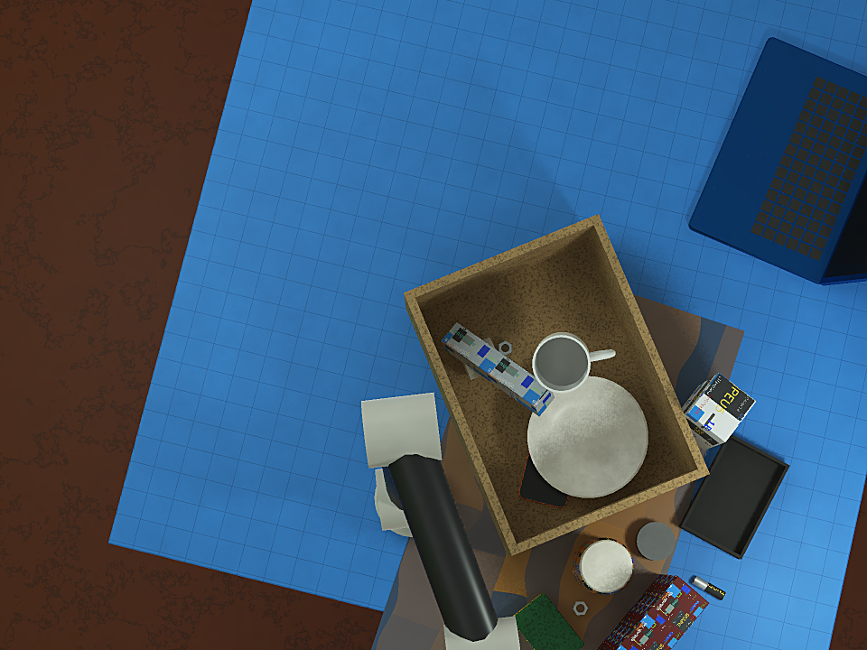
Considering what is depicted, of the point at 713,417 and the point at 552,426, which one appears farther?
the point at 552,426

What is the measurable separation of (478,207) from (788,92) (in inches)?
19.91

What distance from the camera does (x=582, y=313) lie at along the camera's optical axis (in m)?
2.746

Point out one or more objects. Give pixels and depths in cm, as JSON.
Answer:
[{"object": "tray", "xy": [734, 496], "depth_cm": 271.1}, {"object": "box", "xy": [498, 368], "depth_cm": 262.6}]

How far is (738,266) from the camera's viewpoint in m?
2.757

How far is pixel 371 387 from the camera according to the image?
273.7 cm

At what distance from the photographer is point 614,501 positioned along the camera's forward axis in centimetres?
271.1

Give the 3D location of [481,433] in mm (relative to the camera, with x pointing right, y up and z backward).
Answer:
(72, -163, -2724)

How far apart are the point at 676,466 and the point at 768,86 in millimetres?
597

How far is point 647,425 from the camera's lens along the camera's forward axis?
8.939ft

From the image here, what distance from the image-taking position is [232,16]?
368.5cm

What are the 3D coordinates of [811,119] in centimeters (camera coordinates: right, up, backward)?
(57.6, 31.3, -277.3)

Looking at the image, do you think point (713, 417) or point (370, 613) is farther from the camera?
point (370, 613)

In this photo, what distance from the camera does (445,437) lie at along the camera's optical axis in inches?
107.34

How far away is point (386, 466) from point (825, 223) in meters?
0.851

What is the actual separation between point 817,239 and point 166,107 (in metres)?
1.475

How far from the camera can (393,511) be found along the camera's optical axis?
2.534 meters
